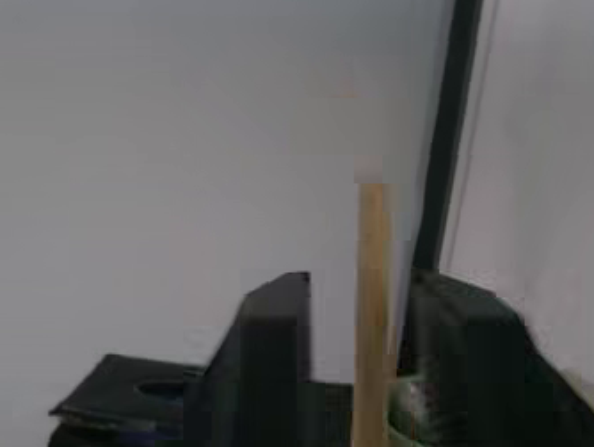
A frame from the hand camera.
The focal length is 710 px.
- Give the depth of point column 417, row 68 relative to the camera.
1: 18.9 inches 2: 59.7 inches 3: 105.9 inches 4: 33.6 inches
- 4
- Length of the straight line joining point column 369, row 88 and point column 369, row 102, in inches?
- 0.7 inches
- Please estimate how far point column 440, row 440 lies from point column 417, row 68.
1: 52.1 inches 2: 136.9 inches 3: 32.2 inches 4: 84.5 inches
- 3
- Camera-to-point column 369, row 88 range?
1: 71.6 inches 2: 32.8 inches 3: 15.0 inches 4: 6.9 inches
- 2
- Give the depth of point column 424, row 230 relative to the camera.
1: 67.6 inches 2: 36.7 inches
- 2
- Which is nearer to us in this shot, point column 112, row 415 or point column 338, row 84?
1: point column 338, row 84 2: point column 112, row 415
- 2
- Give the depth of point column 369, row 102 relative to the camera.
1: 33.0 inches 2: 50.9 inches
- 1
